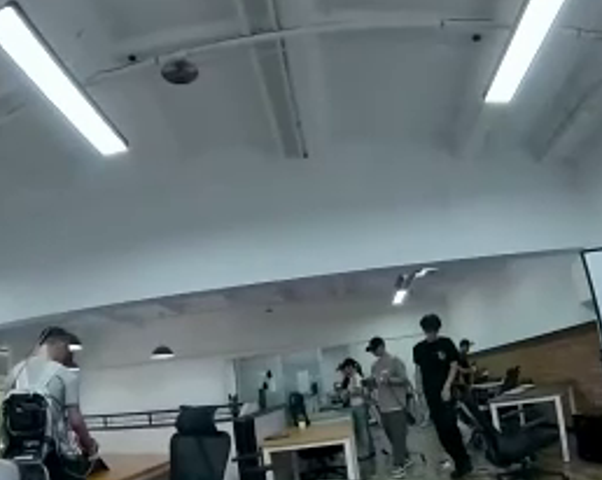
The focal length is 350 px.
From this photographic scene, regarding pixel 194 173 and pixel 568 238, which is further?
pixel 194 173

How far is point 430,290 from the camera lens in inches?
212.45

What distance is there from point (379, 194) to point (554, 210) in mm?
1809

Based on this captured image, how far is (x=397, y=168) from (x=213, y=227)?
1.897m

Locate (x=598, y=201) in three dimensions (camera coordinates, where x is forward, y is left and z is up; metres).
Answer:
(2.776, -2.873, 0.522)

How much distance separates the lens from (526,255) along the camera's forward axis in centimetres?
301.0

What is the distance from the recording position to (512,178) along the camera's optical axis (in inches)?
128.03

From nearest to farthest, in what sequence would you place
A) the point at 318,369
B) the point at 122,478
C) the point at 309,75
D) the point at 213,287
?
1. the point at 122,478
2. the point at 309,75
3. the point at 213,287
4. the point at 318,369

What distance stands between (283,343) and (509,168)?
394.6 cm

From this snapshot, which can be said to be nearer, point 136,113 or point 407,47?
point 407,47

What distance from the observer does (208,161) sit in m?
3.795

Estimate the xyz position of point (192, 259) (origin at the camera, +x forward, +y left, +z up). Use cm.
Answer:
(344.0, 105.0, -17.3)

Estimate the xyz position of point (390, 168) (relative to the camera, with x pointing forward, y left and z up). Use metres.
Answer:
(3.483, -0.875, 0.729)

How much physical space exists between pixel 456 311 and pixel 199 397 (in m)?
4.377

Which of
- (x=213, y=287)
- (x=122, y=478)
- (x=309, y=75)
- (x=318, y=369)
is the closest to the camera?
(x=122, y=478)

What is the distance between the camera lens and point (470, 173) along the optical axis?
3.339 meters

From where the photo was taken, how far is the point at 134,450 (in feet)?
9.255

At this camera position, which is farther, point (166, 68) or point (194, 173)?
point (194, 173)

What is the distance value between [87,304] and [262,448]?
2.334 meters

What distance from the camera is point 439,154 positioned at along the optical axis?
3.465m

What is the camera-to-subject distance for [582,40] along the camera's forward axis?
2095 millimetres

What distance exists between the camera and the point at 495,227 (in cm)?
308.8

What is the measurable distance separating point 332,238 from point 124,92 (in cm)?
221.2
